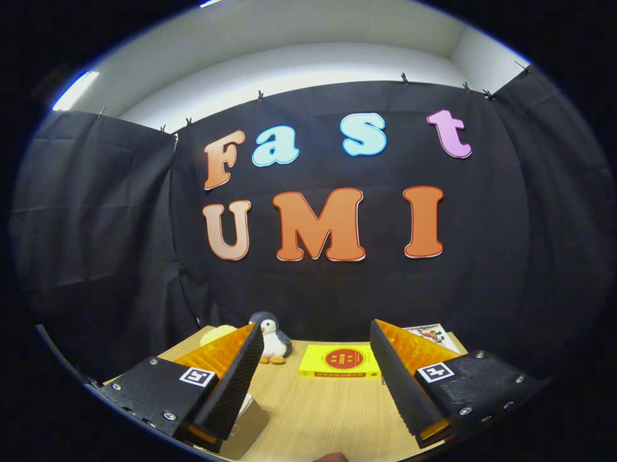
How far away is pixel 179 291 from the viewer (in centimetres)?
103.6

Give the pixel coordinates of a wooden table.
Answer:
(313, 411)

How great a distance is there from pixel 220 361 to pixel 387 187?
0.824 metres

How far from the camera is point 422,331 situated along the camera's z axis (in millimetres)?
577

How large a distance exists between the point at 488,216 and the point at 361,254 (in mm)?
596

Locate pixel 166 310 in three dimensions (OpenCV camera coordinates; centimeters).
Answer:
(-80.8, 50.2, 91.6)

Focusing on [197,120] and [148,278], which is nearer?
[148,278]

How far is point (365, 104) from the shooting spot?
78.3cm

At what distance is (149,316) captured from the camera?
32.58 inches

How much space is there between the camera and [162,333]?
32.56 inches

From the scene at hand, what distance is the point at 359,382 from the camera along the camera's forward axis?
1.497ft

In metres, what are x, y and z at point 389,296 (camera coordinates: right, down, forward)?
(0.328, 0.306, 0.777)

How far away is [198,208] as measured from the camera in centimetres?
107.9

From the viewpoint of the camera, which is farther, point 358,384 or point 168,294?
point 168,294

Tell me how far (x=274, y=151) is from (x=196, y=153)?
1.868 feet

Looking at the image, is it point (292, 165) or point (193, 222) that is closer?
point (292, 165)

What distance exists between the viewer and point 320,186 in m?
0.854

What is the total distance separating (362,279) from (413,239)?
10.85 inches
